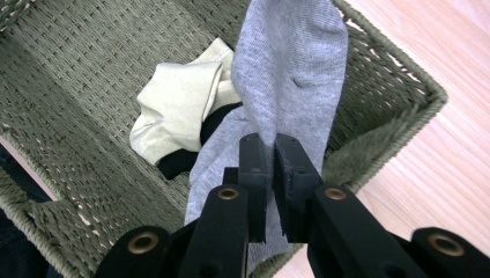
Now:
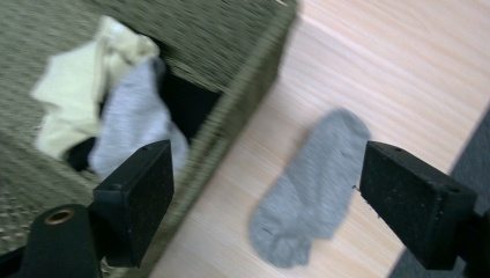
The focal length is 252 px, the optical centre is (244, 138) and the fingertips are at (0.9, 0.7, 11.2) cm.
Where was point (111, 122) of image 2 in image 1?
[217, 146]
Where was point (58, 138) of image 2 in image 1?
[156, 144]
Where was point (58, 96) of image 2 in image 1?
[163, 106]
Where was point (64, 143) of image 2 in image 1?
[160, 150]
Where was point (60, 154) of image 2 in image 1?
[154, 160]
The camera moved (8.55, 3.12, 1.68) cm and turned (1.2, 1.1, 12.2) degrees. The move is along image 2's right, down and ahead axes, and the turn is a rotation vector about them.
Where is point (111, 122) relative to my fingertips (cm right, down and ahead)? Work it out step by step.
Same point in image 1: (217, 146)
Lens distortion: small
Without the rotation = (217, 146) rotated by (-1.2, -1.1, -12.2) degrees = (215, 157)
Disparity in x = 215 − 111 = 104 px
Pixels from centre = 215 − 244 = -29 px
Depth = (focal length × move right − pixels from centre × move ahead) / disparity = (252 × 8.55 − (-29) × 1.68) / 104 = (2154.6 − (-48.72)) / 104 = 2203.32 / 104 = 21.2 cm
Right of the camera = (x − centre x) × depth / focal length = (111 − 244) × 21.2 / 252 = -11.2 cm
Down from the camera = (y − centre y) × depth / focal length = (122 − 138) × 21.2 / 252 = -1.3 cm
From the fingertips = (right, down, depth) − fingertips = (-11.2, -1.3, 21.2) − (0.9, 0.7, 11.2) = (-12.1, -2.0, 10.0) cm
Between the fingers? no
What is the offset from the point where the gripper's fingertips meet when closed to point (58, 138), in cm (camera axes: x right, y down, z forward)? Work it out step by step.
Same point in image 1: (156, 144)
Lens distortion: small
Without the rotation = (156, 144) rotated by (-1.2, -1.1, -12.2) degrees = (154, 168)
Disparity in x = 154 − 58 = 96 px
Pixels from centre = 154 − 244 = -90 px
Depth = (focal length × move right − pixels from centre × move ahead) / disparity = (252 × 8.55 − (-90) × 1.68) / 96 = (2154.6 − (-151.2)) / 96 = 2305.8 / 96 = 24.0 cm
Right of the camera ≈ -17.9 cm
Down from the camera ≈ 0.0 cm
From the fingertips = (right, down, depth) − fingertips = (-17.9, 0.0, 24.0) − (0.9, 0.7, 11.2) = (-18.8, -0.7, 12.8) cm
Between the fingers? no
